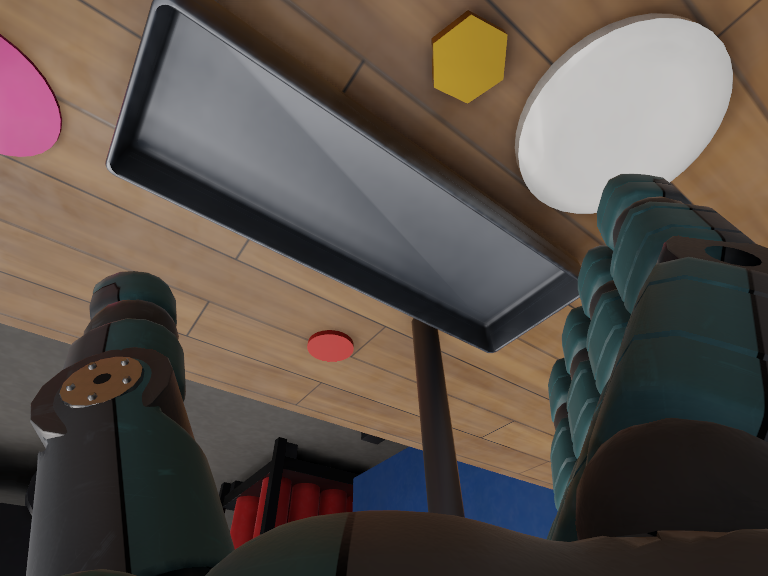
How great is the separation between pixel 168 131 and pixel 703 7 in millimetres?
453

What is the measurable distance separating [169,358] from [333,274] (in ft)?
1.089

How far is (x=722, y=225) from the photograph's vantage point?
0.335ft

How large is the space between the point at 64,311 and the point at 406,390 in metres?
0.514

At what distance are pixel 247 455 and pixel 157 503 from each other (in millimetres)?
3198

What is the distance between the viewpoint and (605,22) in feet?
1.087

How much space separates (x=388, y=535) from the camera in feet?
0.112

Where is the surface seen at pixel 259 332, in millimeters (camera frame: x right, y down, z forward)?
(-178, 64, 600)

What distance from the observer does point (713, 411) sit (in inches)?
1.99

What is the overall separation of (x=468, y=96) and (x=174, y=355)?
32.1 centimetres

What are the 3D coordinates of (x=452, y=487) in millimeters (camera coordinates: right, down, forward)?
(69, 200, 420)

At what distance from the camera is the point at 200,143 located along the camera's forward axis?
0.390 m

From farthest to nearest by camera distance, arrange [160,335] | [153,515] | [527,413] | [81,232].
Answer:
[527,413]
[81,232]
[160,335]
[153,515]

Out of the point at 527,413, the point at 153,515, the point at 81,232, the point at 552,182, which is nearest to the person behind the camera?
the point at 153,515

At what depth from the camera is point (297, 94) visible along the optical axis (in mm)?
360

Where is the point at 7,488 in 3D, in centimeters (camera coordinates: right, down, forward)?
(-293.0, 156.0, 326.6)

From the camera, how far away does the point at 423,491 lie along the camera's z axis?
6.090ft

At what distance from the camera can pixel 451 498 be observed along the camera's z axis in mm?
412

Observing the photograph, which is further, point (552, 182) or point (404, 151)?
point (552, 182)

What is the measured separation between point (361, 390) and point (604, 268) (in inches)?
24.04

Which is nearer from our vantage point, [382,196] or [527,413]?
[382,196]

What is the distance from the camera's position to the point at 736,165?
16.74 inches
